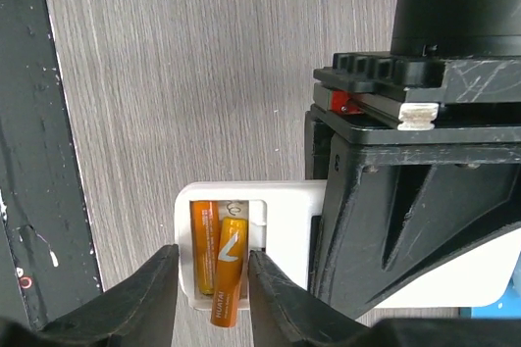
- gripper lateral delta to the orange battery at x=234, y=233 (centimeters; use signs: + is left): -0.8
